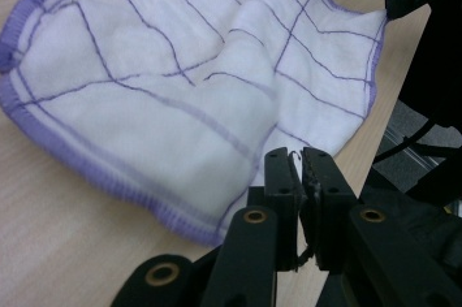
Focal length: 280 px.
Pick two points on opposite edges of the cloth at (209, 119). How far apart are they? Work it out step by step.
True size: about 20.6 cm
Opposite edges: (12, 119), (365, 119)
Size in the image = 365 - 12 = 353 px
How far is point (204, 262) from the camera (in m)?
0.06
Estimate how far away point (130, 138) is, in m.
0.12
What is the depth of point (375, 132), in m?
0.24
